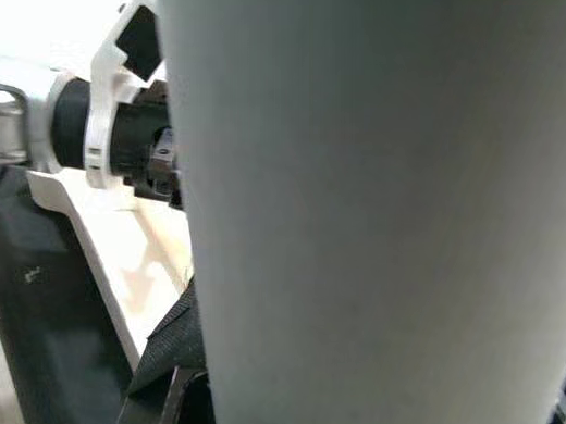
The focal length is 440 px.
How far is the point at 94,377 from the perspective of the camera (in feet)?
0.842

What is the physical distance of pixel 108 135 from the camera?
0.236 meters

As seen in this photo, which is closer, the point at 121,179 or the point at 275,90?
the point at 275,90

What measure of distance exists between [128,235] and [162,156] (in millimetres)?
107

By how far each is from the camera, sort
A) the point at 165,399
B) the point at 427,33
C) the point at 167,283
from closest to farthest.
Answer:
the point at 427,33 < the point at 165,399 < the point at 167,283

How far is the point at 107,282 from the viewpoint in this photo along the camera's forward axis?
0.962 ft

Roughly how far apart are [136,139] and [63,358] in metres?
0.134

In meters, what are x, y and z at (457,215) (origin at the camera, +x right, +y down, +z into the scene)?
(0.018, 0.000, 0.045)

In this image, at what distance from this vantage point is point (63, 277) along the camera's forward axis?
0.304 meters

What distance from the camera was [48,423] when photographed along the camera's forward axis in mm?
235

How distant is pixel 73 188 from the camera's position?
33.5cm

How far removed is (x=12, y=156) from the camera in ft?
0.823

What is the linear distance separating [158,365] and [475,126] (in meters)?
0.056

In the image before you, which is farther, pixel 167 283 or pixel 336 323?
pixel 167 283

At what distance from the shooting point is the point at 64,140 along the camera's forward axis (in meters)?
0.248

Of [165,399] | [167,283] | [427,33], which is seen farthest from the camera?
[167,283]

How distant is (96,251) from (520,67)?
310mm

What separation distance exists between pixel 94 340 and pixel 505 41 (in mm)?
286

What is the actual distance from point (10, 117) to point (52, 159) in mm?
32

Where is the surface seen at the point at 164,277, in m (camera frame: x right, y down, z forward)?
(-0.080, 0.045, 0.304)

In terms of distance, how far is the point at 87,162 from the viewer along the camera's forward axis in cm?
25.0

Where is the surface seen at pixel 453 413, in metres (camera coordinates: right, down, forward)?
(0.021, 0.025, 0.056)

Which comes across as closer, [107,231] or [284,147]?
[284,147]
